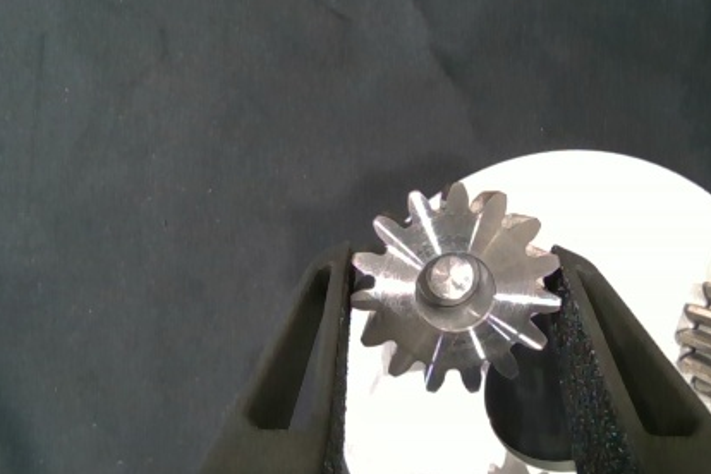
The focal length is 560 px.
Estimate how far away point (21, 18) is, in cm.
15.1
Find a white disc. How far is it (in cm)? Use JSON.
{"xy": [620, 210], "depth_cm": 16.1}
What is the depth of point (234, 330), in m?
0.166
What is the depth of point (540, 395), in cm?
17.0
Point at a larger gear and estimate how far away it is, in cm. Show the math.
Pixel: (457, 296)
Edges: (453, 367), (460, 183)
Size in pixels = √((460 − 453)² + (367 − 183)²) = 184 px
Physical size ≈ 3.7 cm
Distance = focal length × physical size / size in pixels = 560 × 3.7 / 184 = 11.3 cm
